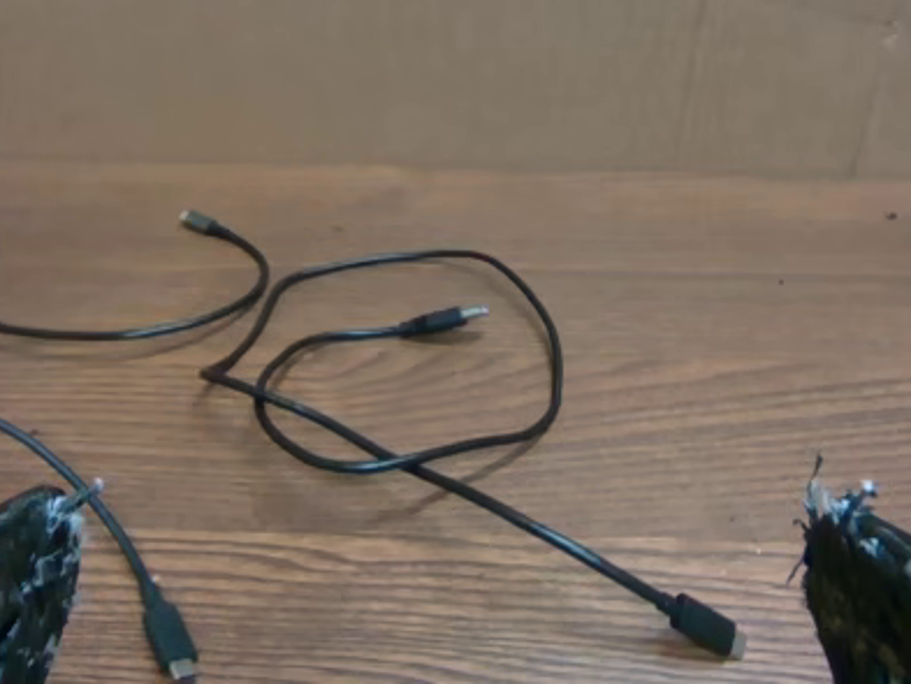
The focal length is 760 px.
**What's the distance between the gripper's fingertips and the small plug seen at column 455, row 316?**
about 324 mm

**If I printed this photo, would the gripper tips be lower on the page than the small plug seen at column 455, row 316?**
yes

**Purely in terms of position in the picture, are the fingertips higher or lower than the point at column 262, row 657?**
higher

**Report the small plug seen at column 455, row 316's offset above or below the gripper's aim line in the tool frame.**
down: 136 mm

